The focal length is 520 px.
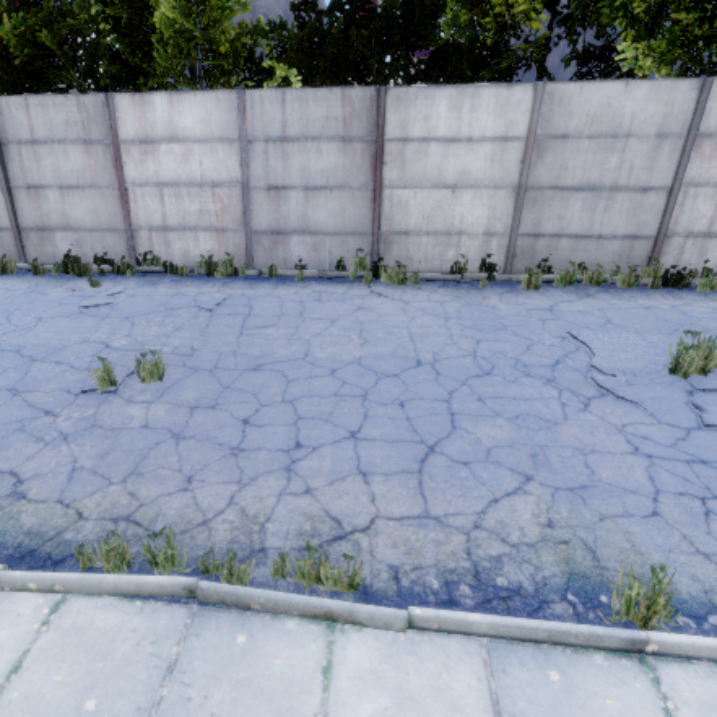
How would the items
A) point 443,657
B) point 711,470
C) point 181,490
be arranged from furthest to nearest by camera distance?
point 711,470
point 181,490
point 443,657

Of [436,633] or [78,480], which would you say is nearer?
[436,633]

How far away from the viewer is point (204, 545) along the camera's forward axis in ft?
13.5

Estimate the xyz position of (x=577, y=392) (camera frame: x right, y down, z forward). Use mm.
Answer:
(2740, 453, 6926)

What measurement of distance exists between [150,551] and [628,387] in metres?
6.03

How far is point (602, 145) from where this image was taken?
10.9m

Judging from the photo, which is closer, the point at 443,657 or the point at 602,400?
the point at 443,657

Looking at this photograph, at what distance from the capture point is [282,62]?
46.0ft

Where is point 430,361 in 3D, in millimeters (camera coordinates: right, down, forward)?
(994, 64, 7679)

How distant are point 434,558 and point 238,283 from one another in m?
8.44

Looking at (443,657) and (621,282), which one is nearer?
(443,657)

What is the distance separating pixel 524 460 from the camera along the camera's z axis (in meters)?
5.46

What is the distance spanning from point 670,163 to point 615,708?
10731 mm

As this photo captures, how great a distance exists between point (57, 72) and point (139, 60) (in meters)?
1.99

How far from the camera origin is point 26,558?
3849mm

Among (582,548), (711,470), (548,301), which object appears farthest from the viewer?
(548,301)

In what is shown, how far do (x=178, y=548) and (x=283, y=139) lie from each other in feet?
30.6

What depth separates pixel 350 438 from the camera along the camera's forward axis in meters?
5.71

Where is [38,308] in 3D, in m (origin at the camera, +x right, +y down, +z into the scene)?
(-6.19, -0.97, 9.48)

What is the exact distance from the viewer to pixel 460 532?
4436 millimetres

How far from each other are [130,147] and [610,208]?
10268 mm

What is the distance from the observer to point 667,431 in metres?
6.12

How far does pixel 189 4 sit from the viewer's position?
11414 mm
